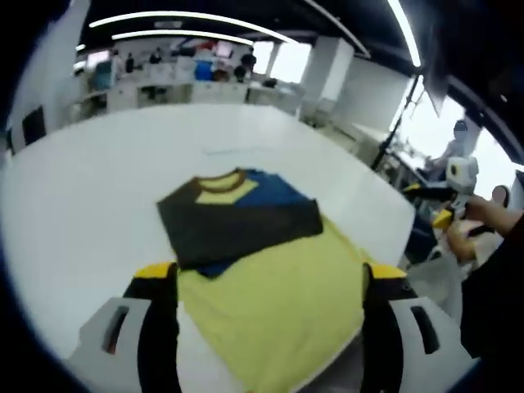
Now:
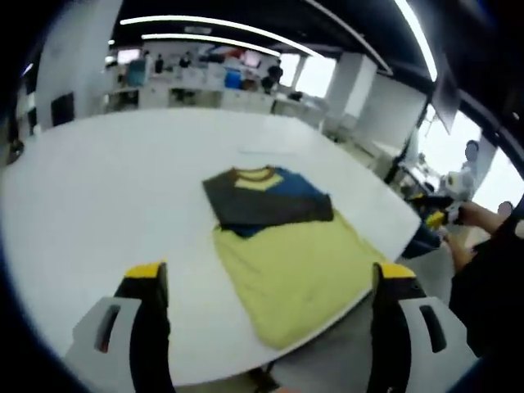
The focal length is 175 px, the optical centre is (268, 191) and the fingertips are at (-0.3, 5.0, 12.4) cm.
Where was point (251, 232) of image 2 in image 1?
[219, 269]
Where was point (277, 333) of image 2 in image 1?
[266, 386]
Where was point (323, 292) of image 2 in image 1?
[318, 330]
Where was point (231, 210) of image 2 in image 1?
[191, 241]
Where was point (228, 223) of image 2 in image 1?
[188, 263]
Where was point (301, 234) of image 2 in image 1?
[284, 258]
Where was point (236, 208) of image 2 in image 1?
[197, 237]
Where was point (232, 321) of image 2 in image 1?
[207, 377]
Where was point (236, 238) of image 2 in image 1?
[201, 279]
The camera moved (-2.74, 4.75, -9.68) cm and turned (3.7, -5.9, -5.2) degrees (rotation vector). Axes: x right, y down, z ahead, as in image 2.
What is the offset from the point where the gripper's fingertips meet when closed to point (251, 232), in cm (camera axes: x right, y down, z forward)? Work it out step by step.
In image 1: (219, 269)
Lens distortion: too large to triangulate
Estimated depth ≈ 33.9 cm
Right of the camera = (x - centre x) * depth / focal length = (251 - 268) * 33.9 / 175 = -3.3 cm
Down from the camera = (y - centre y) * depth / focal length = (232 - 191) * 33.9 / 175 = 7.9 cm
From the fingertips = (right, down, depth) - fingertips = (-3.3, 7.9, 33.9) - (-0.3, 5.0, 12.4) = (-3.0, 2.9, 21.5) cm
Would closing now pinch that exact spot? no
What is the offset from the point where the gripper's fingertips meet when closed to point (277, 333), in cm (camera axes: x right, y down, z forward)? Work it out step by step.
In image 1: (266, 386)
Lens distortion: too large to triangulate
Estimated depth ≈ 19.3 cm
Right of the camera ≈ 1.3 cm
Down from the camera ≈ 20.8 cm
From the fingertips = (right, down, depth) - fingertips = (1.3, 20.8, 19.3) - (-0.3, 5.0, 12.4) = (1.6, 15.8, 6.9) cm
Would closing now pinch that exact spot? no
